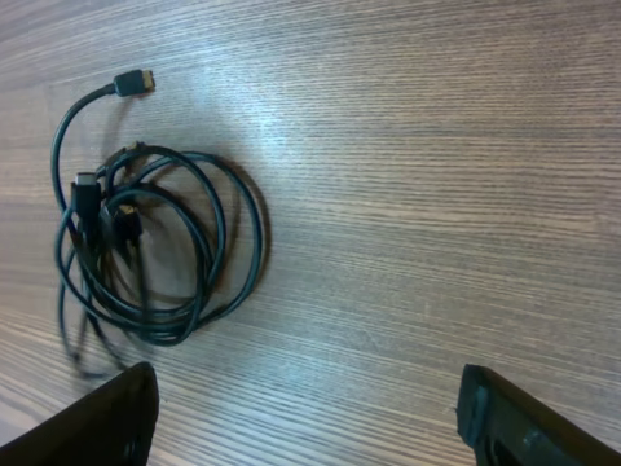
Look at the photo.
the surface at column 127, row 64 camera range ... 31.4 cm
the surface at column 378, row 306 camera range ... 25.8 cm
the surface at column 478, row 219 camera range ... 22.3 cm
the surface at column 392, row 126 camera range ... 23.5 cm
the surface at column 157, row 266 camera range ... 33.6 cm
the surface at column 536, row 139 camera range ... 20.5 cm
